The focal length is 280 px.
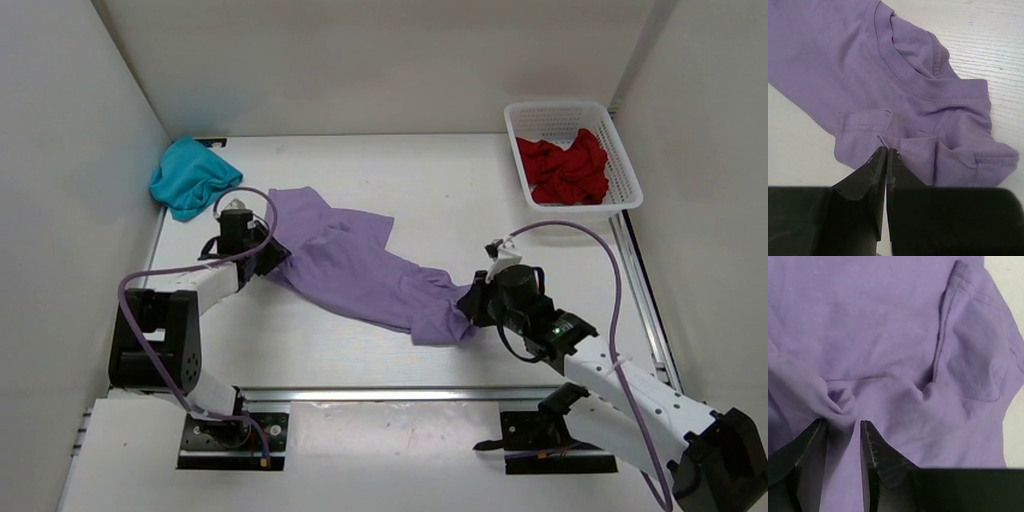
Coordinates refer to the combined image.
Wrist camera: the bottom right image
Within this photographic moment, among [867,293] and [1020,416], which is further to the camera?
[1020,416]

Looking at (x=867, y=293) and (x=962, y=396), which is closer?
(x=867, y=293)

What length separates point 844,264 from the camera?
0.160 meters

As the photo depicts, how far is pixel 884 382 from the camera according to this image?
178 millimetres

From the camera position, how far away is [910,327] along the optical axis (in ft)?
0.635

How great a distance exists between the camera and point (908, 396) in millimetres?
181

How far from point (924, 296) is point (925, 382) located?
6.3 cm

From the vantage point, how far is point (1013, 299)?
0.964 feet

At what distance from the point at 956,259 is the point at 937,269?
0.022 meters

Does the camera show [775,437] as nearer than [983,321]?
Yes

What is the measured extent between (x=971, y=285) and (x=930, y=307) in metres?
0.042

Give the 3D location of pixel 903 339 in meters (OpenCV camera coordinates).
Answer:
(0.005, -0.030, 0.191)

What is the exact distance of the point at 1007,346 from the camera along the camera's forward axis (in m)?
0.220

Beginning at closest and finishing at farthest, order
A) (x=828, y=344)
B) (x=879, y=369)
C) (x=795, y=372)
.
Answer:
(x=795, y=372)
(x=828, y=344)
(x=879, y=369)

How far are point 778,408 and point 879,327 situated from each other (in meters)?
0.082

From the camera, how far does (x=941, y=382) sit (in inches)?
7.88

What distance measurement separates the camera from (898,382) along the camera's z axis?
18.0 centimetres

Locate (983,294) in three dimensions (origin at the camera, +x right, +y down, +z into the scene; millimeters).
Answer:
(70, -73, 239)

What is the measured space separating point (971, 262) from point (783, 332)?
0.524ft

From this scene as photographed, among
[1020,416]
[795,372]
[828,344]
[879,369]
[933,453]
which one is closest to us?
[795,372]

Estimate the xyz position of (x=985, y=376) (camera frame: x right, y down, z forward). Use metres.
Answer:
(0.061, -0.005, 0.201)

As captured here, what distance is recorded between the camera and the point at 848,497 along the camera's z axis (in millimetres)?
181
